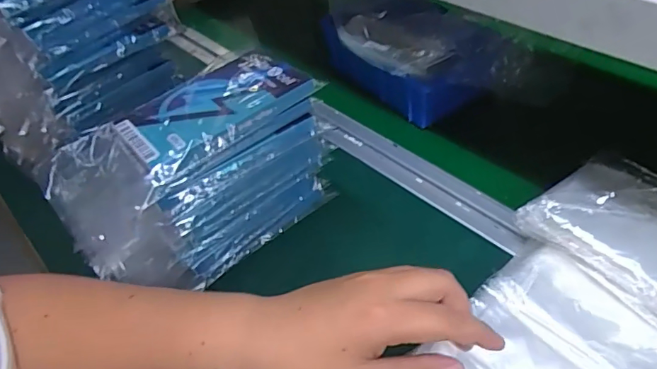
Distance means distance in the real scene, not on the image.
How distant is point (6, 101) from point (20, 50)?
0.248ft

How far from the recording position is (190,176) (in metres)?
0.34

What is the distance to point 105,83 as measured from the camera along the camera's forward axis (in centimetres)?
51.9

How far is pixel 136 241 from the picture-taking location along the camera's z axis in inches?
13.59

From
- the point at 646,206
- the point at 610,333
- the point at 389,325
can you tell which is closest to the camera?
the point at 389,325

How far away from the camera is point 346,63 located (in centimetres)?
61.2

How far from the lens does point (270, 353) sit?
261 millimetres

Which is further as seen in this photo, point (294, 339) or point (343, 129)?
point (343, 129)

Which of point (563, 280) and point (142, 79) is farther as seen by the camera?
point (142, 79)

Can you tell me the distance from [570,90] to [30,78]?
20.51 inches

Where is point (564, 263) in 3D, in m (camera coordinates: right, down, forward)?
(0.179, 0.060, 0.364)

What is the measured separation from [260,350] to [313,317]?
0.03m

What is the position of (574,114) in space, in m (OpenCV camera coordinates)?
(0.253, -0.072, 0.494)

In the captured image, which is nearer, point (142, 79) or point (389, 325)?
point (389, 325)

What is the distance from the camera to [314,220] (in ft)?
1.50

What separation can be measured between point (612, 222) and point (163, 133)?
33.8 cm

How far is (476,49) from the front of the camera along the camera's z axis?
0.45 meters

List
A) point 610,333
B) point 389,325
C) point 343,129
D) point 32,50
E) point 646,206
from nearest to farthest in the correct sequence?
point 389,325 → point 610,333 → point 646,206 → point 32,50 → point 343,129

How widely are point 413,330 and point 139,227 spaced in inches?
8.10

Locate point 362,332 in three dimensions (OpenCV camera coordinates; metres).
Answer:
(0.018, 0.078, 0.251)

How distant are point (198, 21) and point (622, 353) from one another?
0.73 meters

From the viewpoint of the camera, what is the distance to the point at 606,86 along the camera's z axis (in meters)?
0.46

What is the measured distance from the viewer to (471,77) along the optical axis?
0.46 m
